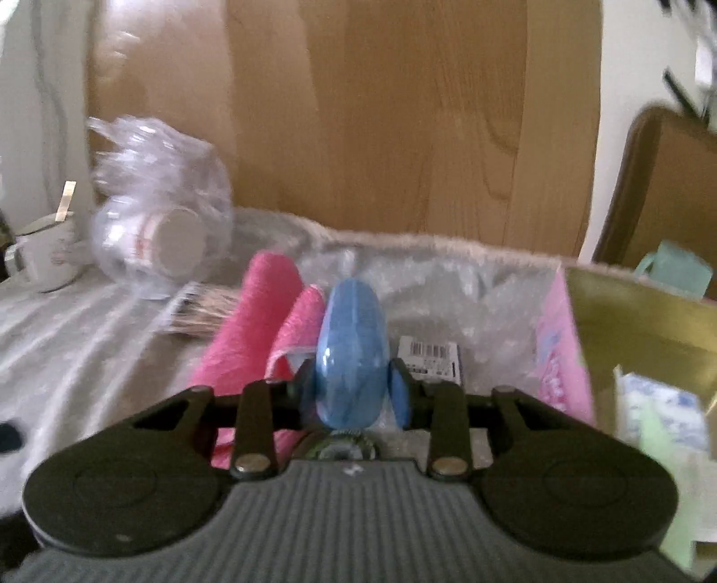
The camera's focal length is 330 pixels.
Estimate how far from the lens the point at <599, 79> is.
21.2 centimetres
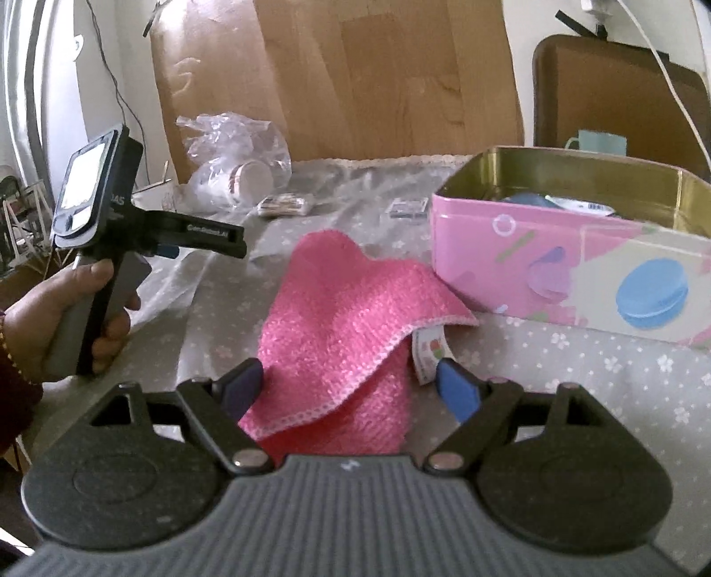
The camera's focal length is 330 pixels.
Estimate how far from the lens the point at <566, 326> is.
16.4 centimetres
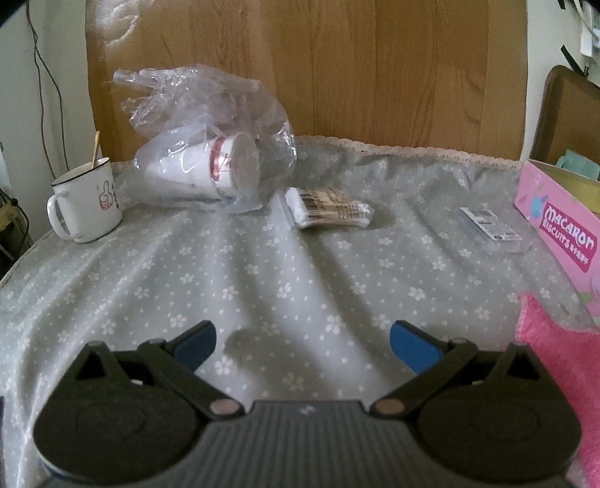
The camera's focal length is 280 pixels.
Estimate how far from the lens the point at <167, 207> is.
30.9 centimetres
